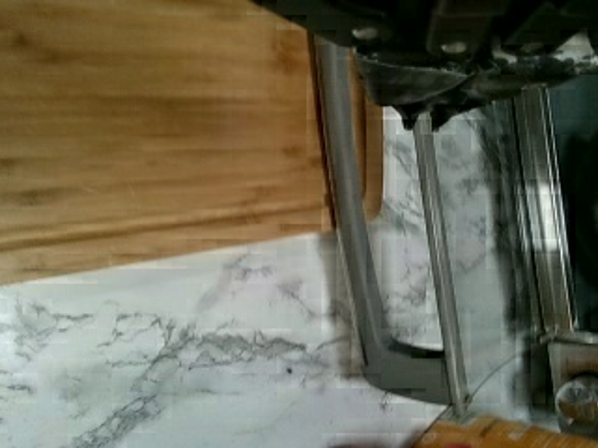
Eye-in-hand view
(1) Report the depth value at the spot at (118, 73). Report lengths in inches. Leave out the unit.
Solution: 11.4
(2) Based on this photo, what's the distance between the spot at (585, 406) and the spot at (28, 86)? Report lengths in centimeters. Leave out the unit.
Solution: 40.4
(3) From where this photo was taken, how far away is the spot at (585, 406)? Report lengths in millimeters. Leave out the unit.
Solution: 407
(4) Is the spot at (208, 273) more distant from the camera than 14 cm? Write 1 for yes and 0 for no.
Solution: 1
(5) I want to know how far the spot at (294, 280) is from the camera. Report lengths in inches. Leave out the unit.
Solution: 14.2
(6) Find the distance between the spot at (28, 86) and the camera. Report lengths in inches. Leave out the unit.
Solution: 10.5
